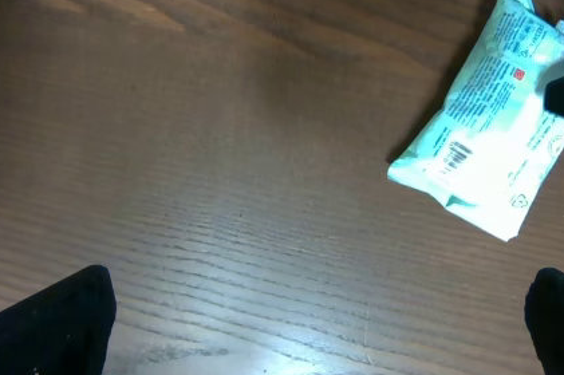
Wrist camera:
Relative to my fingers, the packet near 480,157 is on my right.
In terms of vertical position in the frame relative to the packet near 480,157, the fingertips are further down.
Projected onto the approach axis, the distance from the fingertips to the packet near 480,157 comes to 0.139 meters.
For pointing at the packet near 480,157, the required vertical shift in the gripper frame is down.
